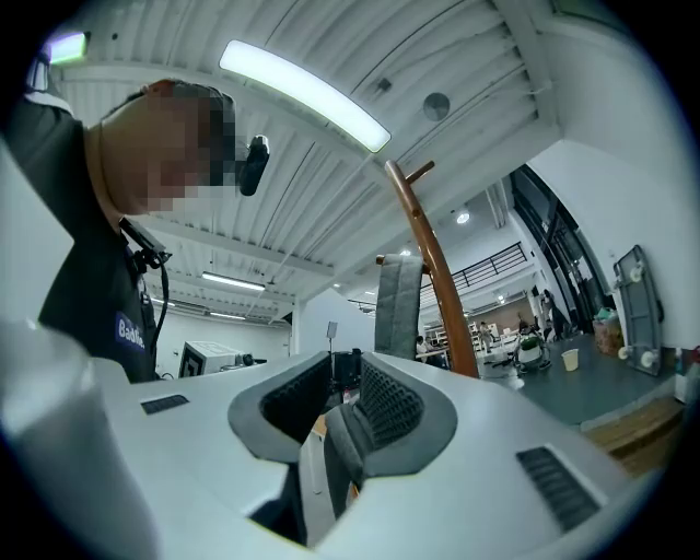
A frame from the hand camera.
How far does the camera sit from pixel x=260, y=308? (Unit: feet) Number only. 12.6
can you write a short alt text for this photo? a fisheye view from a gripper in a big white workshop, with a person in a dark top leaning in on the left and a wooden stand in the middle.
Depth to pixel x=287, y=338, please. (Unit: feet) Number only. 14.9
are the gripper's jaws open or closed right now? they look open, with a gap between the two dark textured pads.
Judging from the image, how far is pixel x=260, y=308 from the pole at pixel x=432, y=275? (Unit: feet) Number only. 14.4
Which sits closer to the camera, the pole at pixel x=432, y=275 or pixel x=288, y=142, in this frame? pole at pixel x=432, y=275
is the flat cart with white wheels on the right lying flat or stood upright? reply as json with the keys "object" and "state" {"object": "flat cart", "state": "upright"}
